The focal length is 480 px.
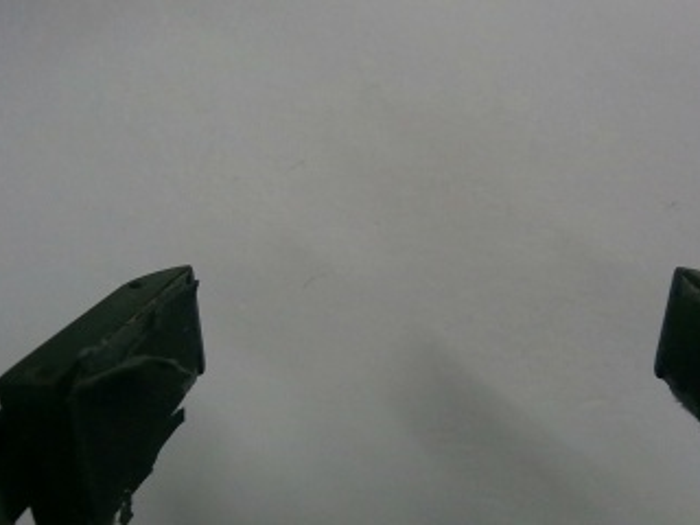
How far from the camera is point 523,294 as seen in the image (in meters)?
0.158

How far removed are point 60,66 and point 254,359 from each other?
168mm

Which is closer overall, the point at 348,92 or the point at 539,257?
the point at 539,257

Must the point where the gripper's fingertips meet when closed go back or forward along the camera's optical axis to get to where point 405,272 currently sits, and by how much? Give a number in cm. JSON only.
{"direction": "forward", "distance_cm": 5.4}

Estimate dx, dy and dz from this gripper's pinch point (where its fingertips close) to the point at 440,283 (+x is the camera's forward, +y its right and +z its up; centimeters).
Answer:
(5.1, 1.5, -0.1)

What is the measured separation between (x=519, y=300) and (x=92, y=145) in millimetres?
178

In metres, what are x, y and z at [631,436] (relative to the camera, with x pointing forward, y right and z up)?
(0.137, 0.085, -0.052)

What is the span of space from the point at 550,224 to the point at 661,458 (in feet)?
0.270

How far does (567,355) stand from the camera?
148mm

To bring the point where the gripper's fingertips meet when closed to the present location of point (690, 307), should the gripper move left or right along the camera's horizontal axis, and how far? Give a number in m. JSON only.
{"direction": "right", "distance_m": 0.040}

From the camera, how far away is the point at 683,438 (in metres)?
0.135

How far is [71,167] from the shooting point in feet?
0.643

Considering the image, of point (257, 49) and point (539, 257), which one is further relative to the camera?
point (257, 49)

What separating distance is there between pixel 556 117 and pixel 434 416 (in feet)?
0.429

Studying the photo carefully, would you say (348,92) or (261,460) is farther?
(348,92)

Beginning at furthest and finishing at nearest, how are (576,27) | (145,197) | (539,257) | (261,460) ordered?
1. (576,27)
2. (145,197)
3. (539,257)
4. (261,460)

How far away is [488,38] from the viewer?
0.693 feet

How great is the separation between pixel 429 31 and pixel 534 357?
15.4 cm

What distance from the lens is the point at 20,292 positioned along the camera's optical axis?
173 millimetres

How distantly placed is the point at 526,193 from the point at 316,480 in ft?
0.404

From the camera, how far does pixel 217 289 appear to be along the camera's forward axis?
16.8cm

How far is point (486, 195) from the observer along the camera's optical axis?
176 mm

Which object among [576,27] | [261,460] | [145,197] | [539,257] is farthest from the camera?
[576,27]

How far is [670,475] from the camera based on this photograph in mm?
131

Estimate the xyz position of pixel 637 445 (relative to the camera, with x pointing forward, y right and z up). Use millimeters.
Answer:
(136, 86, -55)

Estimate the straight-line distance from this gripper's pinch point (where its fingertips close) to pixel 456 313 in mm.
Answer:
51

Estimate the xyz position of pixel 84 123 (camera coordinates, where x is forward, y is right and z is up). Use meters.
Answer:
(0.205, -0.111, 0.058)
